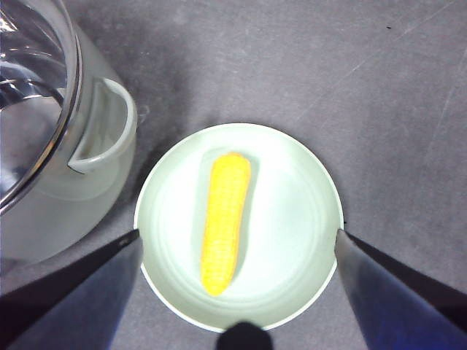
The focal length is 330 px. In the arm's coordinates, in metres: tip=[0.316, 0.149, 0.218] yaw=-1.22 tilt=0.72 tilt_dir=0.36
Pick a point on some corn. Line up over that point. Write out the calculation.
Corn: at (225, 219)
Going straight down, the gripper lands at: (238, 270)
Gap right in the picture ≈ -0.012 m
Gap up in the picture ≈ 0.043 m
Picture right, in the arm's axes = (cos(yaw), sin(yaw)) = (cos(-1.22), sin(-1.22)) = (0.344, -0.939)
Picture up, in the arm's axes = (-sin(yaw), cos(yaw)) = (0.939, 0.344)
Move = gap right * picture right + gap up * picture up = -0.012 * (0.344, -0.939) + 0.043 * (0.939, 0.344) = (0.036, 0.026) m
Target = tip + move = (0.316, 0.149) + (0.036, 0.026) = (0.352, 0.175) m
Length of the move = sqrt(0.036^2 + 0.026^2) = 0.044 m
Lined up to begin with (within 0.02 m)? 0.044 >= 0.02, so no
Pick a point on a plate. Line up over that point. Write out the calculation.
Plate: at (292, 219)
Going straight down, the gripper lands at: (238, 270)
Gap right in the picture ≈ 0.055 m
Gap up in the picture ≈ 0.051 m
Picture right, in the arm's axes = (cos(yaw), sin(yaw)) = (cos(-1.22), sin(-1.22)) = (0.344, -0.939)
Picture up, in the arm's axes = (-sin(yaw), cos(yaw)) = (0.939, 0.344)
Move = gap right * picture right + gap up * picture up = 0.055 * (0.344, -0.939) + 0.051 * (0.939, 0.344) = (0.067, -0.034) m
Target = tip + move = (0.316, 0.149) + (0.067, -0.034) = (0.383, 0.115) m
Length of the move = sqrt(0.067^2 + (-0.034)^2) = 0.075 m
Lined up to begin with (within 0.02 m)? 0.075 >= 0.02, so no
